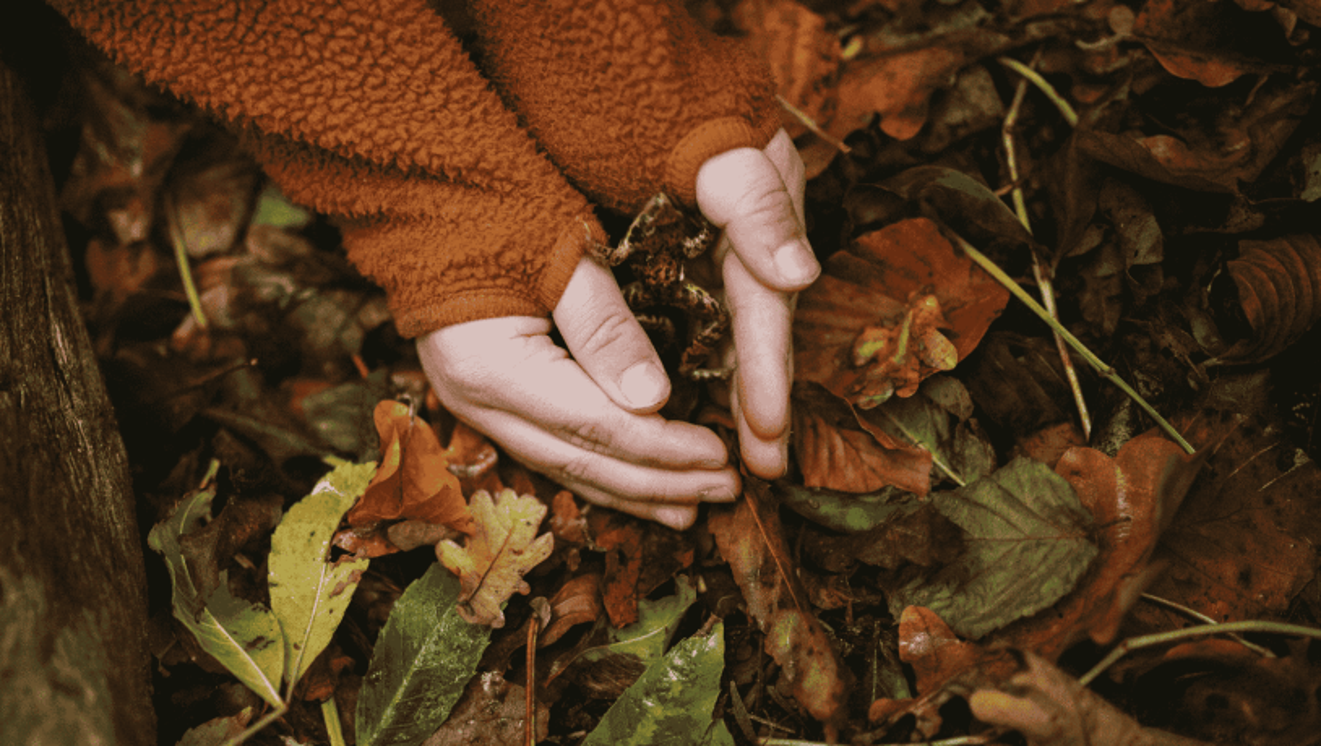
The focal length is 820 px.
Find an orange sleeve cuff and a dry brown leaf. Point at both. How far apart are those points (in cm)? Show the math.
Orange sleeve cuff: at (708, 150), depth ≈ 25.5 cm
Dry brown leaf: at (781, 602), depth ≈ 25.7 cm
Offset across the image ≈ 14.3 cm
Depth offset = 25.7 − 25.5 = 0.2 cm
Total distance = √(offset across the image² + depth offset²) = √(14.3² + 0.2²) = 14.3 cm
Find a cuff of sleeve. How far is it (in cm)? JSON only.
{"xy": [505, 297], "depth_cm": 26.9}
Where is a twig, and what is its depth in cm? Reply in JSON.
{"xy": [1036, 263], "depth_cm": 29.2}
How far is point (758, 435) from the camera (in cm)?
26.4
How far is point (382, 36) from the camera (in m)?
0.26
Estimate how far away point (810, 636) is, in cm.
25.1
